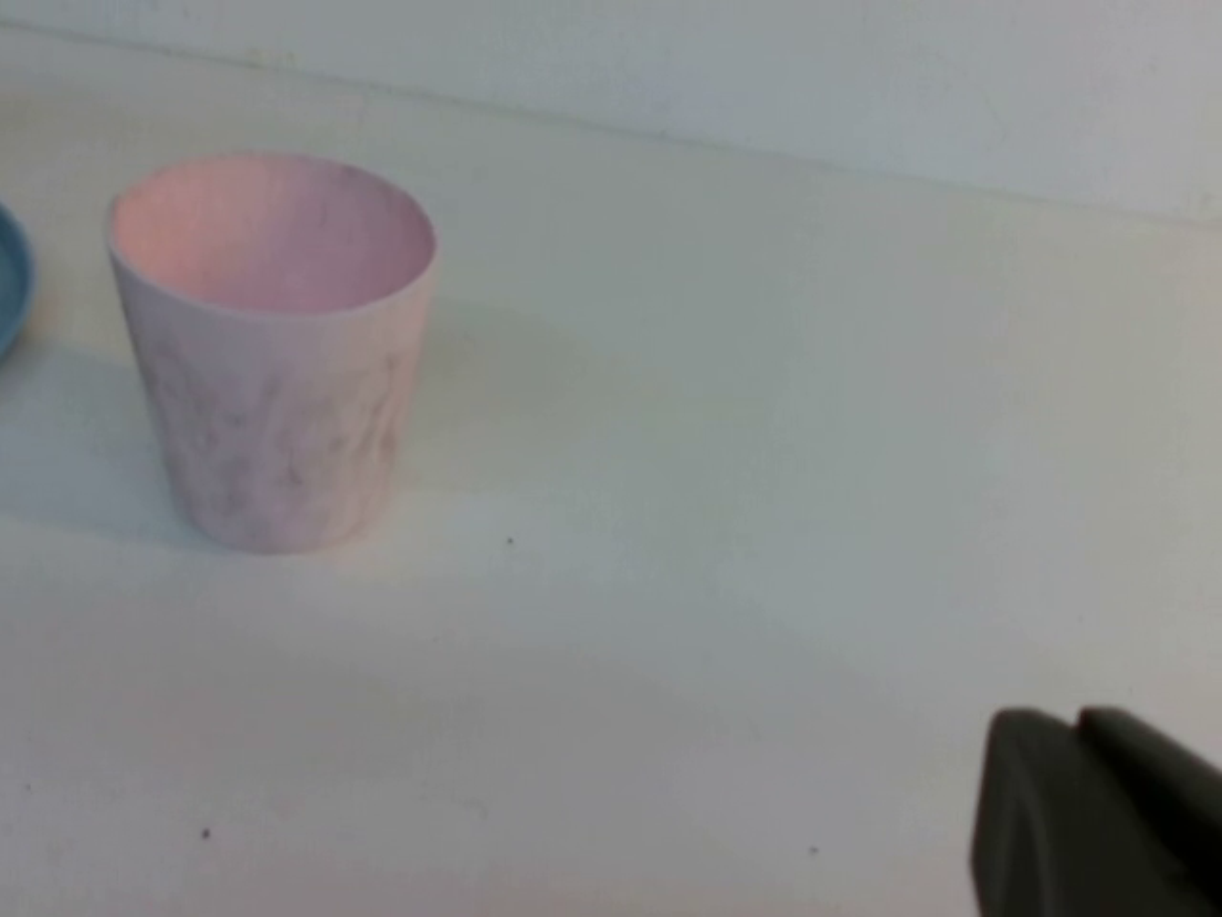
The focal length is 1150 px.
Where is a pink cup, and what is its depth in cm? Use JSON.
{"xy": [275, 352], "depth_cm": 26.3}
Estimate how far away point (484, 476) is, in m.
0.36
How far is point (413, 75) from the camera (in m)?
0.56
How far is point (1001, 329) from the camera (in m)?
0.49
